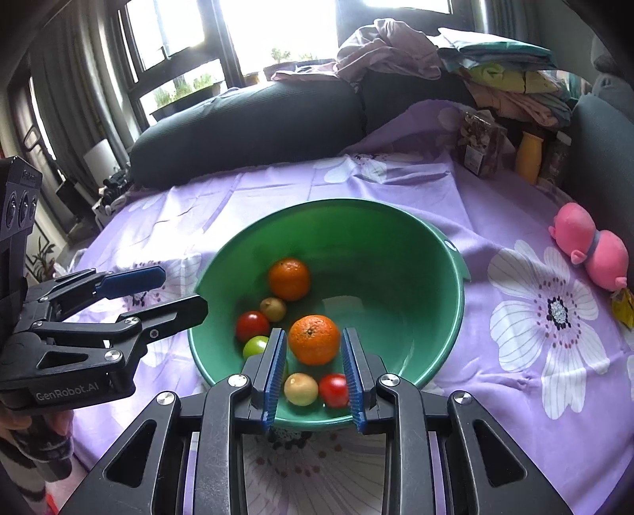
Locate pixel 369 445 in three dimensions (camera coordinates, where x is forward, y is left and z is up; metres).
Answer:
(0.147, -0.041, -0.130)

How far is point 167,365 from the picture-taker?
8.57 inches

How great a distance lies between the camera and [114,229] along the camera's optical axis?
0.494 metres

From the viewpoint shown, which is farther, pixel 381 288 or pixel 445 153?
pixel 445 153

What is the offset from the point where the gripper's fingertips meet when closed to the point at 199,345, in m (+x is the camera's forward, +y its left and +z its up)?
(0.023, 0.082, -0.015)

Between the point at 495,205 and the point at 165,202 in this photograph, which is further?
the point at 165,202

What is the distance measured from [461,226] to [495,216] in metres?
0.121

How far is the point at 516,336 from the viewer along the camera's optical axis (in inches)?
7.14

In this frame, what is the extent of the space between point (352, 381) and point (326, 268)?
0.620ft

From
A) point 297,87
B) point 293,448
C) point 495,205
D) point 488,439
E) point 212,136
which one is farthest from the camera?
point 212,136

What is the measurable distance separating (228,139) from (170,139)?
208 mm

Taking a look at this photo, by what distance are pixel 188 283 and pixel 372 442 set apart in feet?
0.884

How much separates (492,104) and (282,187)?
533 mm

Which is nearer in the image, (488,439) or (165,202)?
(488,439)

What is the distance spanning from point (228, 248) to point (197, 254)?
10.7 cm

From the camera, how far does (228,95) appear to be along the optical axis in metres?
0.534

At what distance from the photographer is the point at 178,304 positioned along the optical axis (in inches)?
4.54

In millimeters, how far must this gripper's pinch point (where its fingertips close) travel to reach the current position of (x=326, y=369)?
81

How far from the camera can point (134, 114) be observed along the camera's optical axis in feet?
3.060

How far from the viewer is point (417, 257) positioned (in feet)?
0.670

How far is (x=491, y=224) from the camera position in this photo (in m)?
0.294

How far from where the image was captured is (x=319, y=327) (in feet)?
0.620

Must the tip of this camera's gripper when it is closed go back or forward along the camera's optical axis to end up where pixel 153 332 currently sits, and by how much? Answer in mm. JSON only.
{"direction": "back", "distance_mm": 32}

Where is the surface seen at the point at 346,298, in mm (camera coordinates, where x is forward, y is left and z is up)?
(245, -31, -27)

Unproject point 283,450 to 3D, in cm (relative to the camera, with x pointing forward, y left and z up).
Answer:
(15.3, 2.5, -14.0)

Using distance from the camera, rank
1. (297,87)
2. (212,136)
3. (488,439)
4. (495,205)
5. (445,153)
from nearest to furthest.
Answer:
(488,439) → (495,205) → (445,153) → (297,87) → (212,136)

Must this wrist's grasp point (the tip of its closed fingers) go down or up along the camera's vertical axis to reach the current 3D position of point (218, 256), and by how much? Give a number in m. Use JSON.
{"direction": "up", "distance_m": 0.050}
